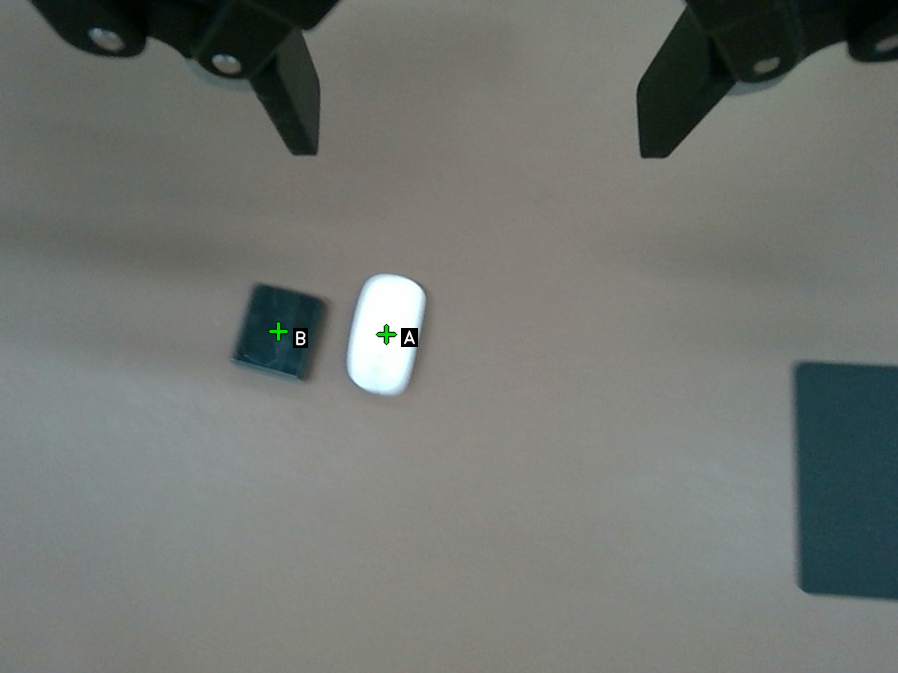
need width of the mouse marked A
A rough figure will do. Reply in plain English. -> The estimated width of the mouse marked A is 0.06 meters.
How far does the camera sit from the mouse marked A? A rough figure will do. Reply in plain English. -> In this image, the depth of the mouse marked A is roughly 0.51 meters.
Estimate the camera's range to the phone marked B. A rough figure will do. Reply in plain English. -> Looking through the camera, the phone marked B is about 0.53 meters away.
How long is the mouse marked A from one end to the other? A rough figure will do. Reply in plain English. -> A ruler laid along the mouse marked A would read about 0.11 meters.
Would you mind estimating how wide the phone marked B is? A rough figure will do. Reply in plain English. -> From the image, the width of the phone marked B is estimated at 0.08 meters.
